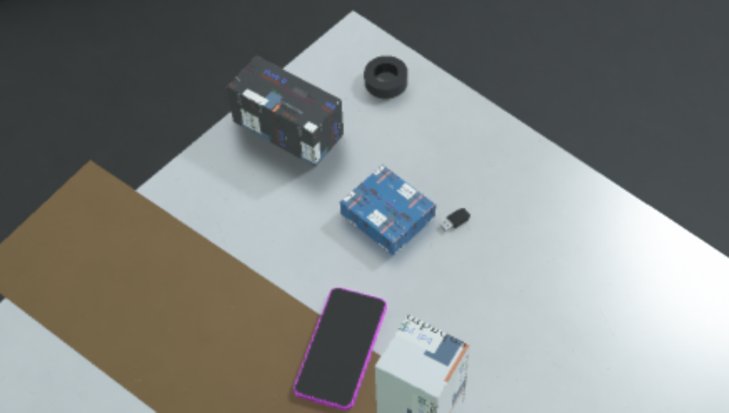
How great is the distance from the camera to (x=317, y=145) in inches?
57.63

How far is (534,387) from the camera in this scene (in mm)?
1317

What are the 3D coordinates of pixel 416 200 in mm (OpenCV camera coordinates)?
(62, -7, 1424)

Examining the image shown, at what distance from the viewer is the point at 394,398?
1.15 m

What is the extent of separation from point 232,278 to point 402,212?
0.22m

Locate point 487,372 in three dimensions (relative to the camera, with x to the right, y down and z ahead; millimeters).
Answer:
(138, 185, 1329)

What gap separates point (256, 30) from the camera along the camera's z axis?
2.59 m

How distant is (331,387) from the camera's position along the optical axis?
51.74 inches

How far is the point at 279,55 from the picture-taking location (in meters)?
2.55

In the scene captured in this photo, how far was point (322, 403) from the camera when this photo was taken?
1309mm

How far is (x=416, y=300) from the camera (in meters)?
1.38

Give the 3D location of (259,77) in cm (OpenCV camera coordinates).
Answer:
(-13.1, -16.1, 148.1)

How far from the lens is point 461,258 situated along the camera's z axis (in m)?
1.41
